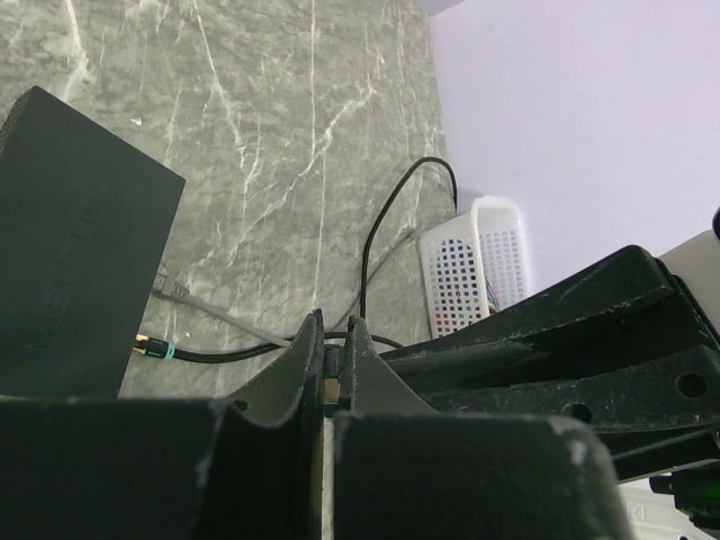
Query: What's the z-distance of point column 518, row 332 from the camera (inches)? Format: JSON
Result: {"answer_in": 6.3}
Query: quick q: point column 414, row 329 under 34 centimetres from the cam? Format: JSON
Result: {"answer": false}
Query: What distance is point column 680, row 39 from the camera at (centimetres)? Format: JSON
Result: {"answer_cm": 63.1}
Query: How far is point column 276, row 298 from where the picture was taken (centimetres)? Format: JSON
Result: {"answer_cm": 41.0}
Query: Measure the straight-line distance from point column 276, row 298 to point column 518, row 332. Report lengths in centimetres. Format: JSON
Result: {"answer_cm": 28.4}
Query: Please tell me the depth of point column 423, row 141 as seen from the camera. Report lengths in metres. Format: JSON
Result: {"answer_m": 0.722}
